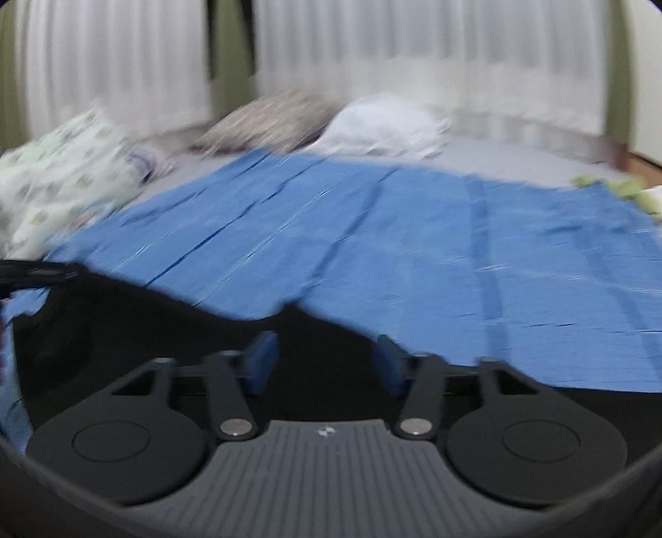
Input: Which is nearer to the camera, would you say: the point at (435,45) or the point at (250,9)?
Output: point at (435,45)
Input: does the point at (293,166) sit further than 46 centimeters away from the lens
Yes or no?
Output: Yes
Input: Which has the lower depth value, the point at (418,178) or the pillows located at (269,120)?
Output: point at (418,178)
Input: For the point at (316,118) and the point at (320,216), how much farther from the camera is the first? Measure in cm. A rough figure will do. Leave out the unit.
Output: 78
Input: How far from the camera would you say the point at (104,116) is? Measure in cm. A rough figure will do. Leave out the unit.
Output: 70
